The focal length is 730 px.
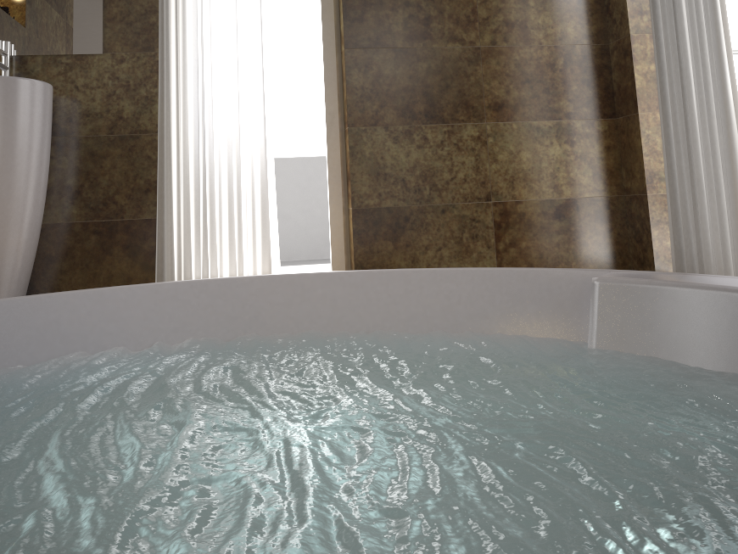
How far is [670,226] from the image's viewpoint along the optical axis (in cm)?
296

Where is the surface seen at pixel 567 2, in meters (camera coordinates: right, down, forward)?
(0.95, -1.27, 3.30)

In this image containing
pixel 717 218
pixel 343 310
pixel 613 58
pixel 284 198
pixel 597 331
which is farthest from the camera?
pixel 284 198

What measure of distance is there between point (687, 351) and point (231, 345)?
2.93 ft

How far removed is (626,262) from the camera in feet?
11.3

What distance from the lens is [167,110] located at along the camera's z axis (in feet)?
9.91

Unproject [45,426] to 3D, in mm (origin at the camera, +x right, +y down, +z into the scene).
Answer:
(-454, 203, 1103)

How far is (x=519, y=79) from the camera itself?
10.8ft

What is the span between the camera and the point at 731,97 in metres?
2.52

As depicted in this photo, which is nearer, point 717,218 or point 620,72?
point 717,218

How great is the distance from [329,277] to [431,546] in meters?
1.20

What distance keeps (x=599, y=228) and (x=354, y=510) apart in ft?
9.41

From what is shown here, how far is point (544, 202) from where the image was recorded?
132 inches

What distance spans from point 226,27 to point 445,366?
85.9 inches

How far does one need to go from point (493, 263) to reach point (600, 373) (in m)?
2.09

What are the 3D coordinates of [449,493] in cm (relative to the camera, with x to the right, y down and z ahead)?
(8, 21, 81)

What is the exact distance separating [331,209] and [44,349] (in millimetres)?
1856

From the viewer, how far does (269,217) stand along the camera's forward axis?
10.3 ft

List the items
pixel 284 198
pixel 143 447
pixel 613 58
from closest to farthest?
pixel 143 447
pixel 613 58
pixel 284 198

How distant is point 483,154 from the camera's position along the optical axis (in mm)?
3300

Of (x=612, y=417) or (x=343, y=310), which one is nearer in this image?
(x=612, y=417)

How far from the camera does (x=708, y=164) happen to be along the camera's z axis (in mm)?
2668

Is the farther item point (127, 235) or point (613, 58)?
point (613, 58)
